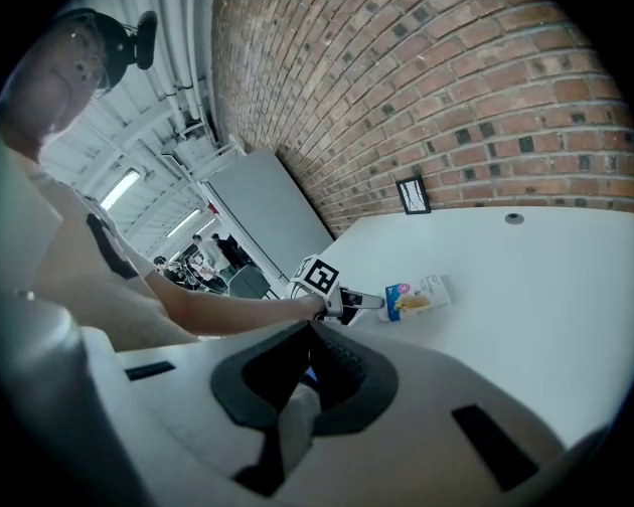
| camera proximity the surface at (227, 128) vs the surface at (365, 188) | The surface at (365, 188). |
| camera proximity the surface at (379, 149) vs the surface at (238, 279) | The surface at (379, 149). |
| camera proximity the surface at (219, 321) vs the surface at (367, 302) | The surface at (219, 321). |
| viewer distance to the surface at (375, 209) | 765 mm. |
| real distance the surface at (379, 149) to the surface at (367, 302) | 571 mm. |
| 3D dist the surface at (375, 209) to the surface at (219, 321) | 803 mm. |
